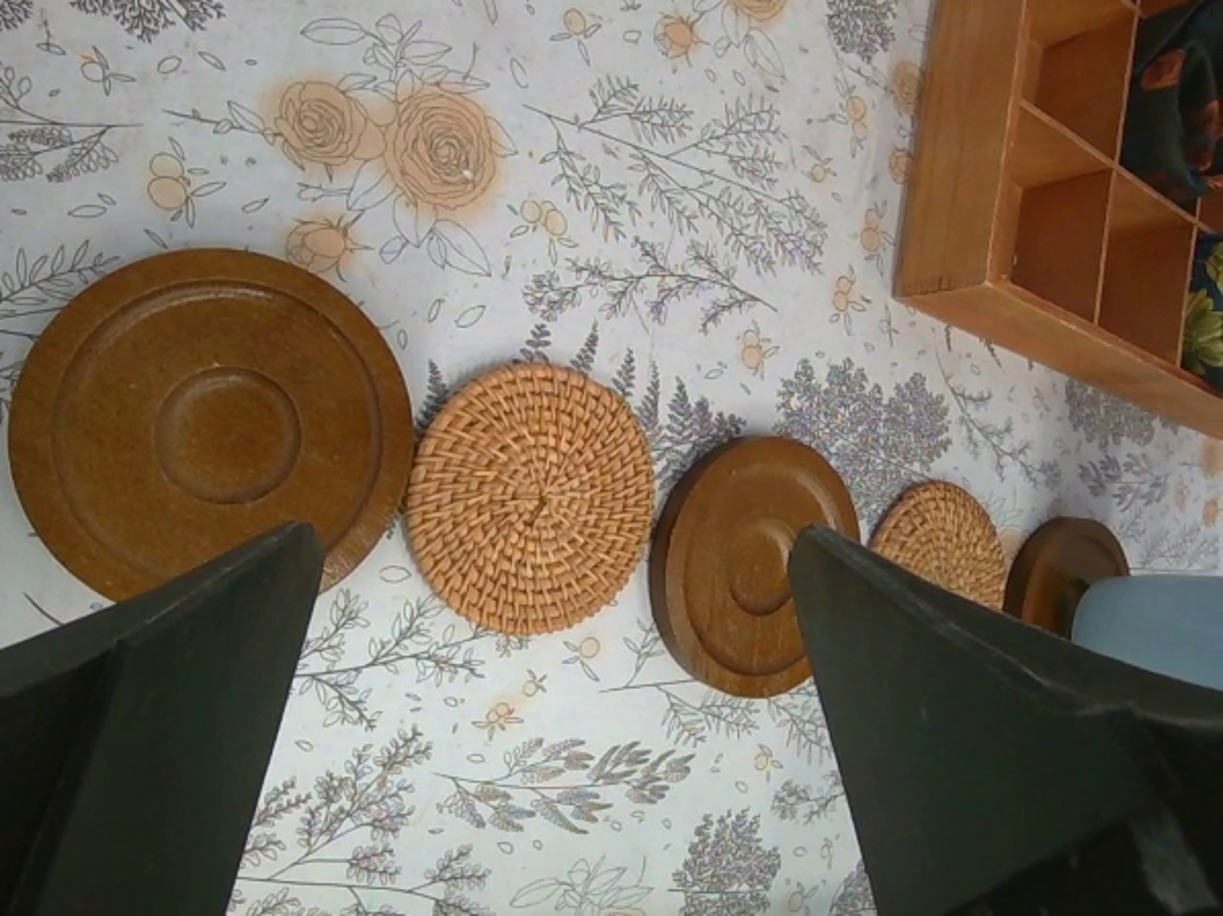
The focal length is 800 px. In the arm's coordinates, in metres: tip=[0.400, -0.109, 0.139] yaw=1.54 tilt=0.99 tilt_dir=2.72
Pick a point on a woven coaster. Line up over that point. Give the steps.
Woven coaster: pixel (533, 470)
Going straight down, the gripper lands at: (371, 498)
Error right in the image ≈ 0.059 m
Error up in the image ≈ 0.008 m
Image right, in the arm's axes = (cos(yaw), sin(yaw)) = (cos(1.54), sin(1.54)) = (0.031, 1.000)
Image up, in the arm's axes = (-sin(yaw), cos(yaw)) = (-1.000, 0.031)
Move = error right × image right + error up × image up = 0.059 × (0.031, 1.000) + 0.008 × (-1.000, 0.031) = (-0.006, 0.059) m
New position = tip + move = (0.400, -0.109) + (-0.006, 0.059) = (0.394, -0.050) m
Length of the move = √((-0.006)² + 0.059²) = 0.059 m
Lined up to begin with (within 0.02 m)? 0.059 ≥ 0.02, so no
